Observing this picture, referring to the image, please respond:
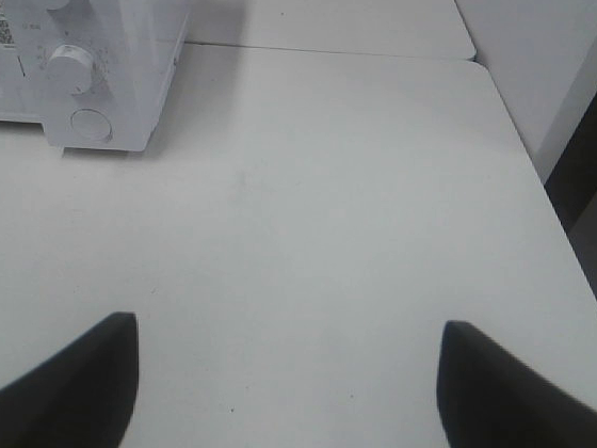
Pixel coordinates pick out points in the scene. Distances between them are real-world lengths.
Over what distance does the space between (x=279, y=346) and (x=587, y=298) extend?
25.6cm

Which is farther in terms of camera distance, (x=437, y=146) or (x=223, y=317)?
(x=437, y=146)

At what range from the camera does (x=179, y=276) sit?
429mm

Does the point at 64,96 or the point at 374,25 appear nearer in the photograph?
the point at 64,96

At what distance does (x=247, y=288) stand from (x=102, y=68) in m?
0.22

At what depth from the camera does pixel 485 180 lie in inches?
21.05

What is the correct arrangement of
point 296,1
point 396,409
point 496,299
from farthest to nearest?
point 296,1 → point 496,299 → point 396,409

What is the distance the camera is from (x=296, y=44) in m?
0.69

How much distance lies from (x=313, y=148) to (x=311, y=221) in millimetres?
105

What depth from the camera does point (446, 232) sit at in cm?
48.3

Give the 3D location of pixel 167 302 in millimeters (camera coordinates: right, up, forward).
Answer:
(-101, -60, 412)

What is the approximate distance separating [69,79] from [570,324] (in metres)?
0.45

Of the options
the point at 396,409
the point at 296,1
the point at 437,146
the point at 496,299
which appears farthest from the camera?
the point at 296,1

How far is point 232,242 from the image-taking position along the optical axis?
458mm

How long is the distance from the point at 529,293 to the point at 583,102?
220 mm

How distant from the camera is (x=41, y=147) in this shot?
528 mm

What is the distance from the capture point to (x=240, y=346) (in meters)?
0.39

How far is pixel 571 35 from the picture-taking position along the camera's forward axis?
1.696 feet

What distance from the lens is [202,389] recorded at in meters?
0.36

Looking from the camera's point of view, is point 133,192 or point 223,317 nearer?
point 223,317

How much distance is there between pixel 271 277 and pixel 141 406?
0.14m

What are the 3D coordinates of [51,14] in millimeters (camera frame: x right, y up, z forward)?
(-190, 162, 411)

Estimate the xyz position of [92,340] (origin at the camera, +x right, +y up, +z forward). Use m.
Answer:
(-0.038, -0.022, 0.100)
